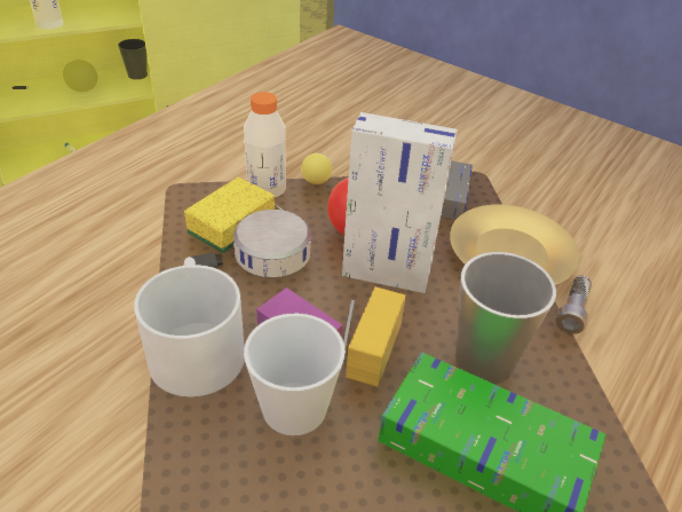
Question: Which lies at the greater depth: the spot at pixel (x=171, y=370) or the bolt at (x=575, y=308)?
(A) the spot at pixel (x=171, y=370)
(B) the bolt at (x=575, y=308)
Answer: B

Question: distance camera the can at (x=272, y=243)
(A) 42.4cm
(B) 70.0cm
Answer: B

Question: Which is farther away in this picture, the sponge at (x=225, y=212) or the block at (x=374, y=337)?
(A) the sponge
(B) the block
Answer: A

